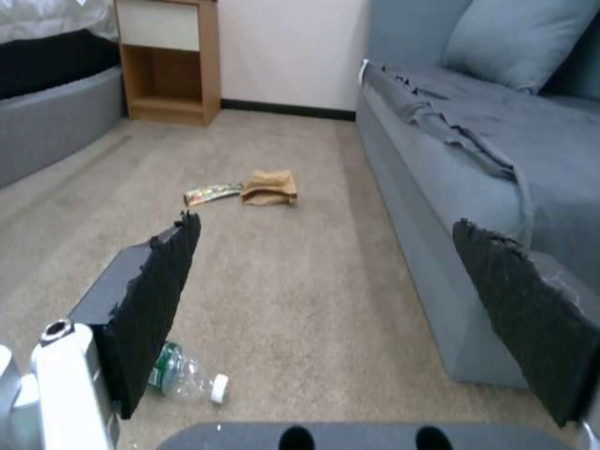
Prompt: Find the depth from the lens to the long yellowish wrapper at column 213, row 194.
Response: Roughly 100.6 centimetres.

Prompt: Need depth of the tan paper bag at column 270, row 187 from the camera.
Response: Around 99.1 centimetres.

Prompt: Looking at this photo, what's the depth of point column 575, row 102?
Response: It's 91.7 centimetres away.

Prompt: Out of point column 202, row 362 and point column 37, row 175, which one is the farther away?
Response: Point column 37, row 175 is farther.

